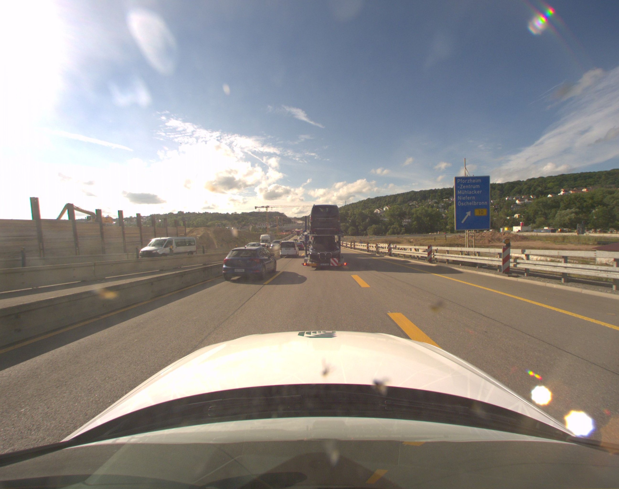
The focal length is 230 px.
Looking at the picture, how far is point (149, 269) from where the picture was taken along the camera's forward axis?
1320 cm

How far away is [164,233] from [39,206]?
18.1 meters

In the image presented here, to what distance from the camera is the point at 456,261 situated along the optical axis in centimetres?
1403

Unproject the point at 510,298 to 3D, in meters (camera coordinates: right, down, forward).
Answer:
(5.19, 1.43, 6.10)

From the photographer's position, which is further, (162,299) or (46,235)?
(46,235)

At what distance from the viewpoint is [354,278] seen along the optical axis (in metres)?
9.93

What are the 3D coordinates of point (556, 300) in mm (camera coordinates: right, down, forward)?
(5909, 1394, 5648)

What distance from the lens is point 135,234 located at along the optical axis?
3222 cm

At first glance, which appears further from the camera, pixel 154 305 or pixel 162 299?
pixel 162 299

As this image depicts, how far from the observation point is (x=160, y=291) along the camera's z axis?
7.09 meters

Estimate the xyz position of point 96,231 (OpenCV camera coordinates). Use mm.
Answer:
(-24798, -1269, 26403)

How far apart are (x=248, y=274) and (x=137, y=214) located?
33133 mm

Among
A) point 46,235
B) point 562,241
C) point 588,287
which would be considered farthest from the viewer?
point 562,241

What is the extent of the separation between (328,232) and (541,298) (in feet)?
34.9

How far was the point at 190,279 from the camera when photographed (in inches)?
350

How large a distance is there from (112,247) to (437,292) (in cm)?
3568

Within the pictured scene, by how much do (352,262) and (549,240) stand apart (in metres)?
93.4

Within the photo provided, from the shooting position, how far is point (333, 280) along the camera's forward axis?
9458 millimetres

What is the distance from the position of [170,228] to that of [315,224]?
37.0m

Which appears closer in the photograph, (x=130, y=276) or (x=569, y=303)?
(x=569, y=303)

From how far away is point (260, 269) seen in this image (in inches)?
378

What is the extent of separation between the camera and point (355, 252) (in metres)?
32.1

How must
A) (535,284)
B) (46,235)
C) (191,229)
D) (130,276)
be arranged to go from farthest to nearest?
(191,229) > (46,235) > (130,276) > (535,284)
